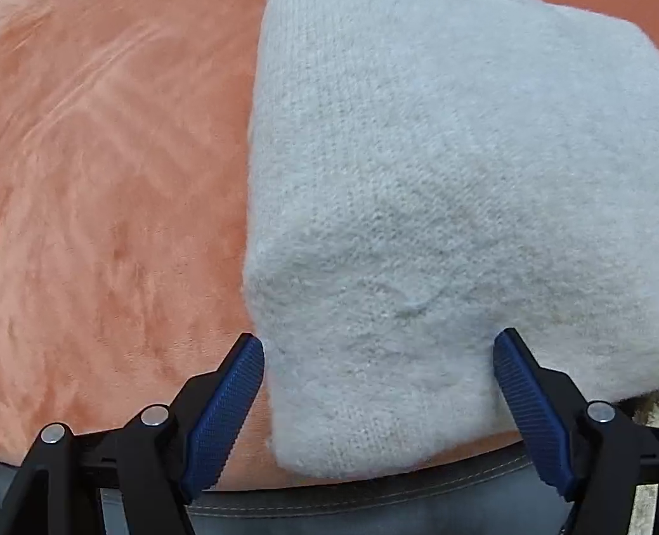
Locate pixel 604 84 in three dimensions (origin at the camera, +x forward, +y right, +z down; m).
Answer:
(0.143, 0.136, -0.090)

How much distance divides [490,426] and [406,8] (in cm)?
17.6

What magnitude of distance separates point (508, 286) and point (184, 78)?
0.742ft

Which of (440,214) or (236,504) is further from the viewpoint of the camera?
(236,504)

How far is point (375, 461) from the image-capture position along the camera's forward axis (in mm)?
106

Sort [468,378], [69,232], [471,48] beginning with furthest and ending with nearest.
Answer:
1. [69,232]
2. [471,48]
3. [468,378]

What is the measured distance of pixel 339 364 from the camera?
0.112 m

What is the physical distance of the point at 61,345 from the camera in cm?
16.3

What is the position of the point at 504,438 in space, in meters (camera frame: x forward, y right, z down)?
(0.156, 0.078, 0.082)

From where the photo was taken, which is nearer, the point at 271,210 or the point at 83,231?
the point at 271,210

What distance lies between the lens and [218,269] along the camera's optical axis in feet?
0.576

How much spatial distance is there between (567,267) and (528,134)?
52mm

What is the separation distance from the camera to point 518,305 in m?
0.114

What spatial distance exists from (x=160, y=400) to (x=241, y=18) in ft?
0.851

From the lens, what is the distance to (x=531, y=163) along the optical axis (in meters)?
0.121

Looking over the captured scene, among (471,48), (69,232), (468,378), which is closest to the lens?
(468,378)

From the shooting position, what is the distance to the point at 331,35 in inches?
5.48

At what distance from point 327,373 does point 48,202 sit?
0.199 metres

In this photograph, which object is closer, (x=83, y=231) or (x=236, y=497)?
(x=236, y=497)

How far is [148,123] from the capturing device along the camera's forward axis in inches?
8.16

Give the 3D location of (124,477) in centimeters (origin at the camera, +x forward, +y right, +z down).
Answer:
(5.7, -3.9, 3.9)

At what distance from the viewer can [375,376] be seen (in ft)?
0.362

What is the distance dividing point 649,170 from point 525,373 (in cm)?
12.5
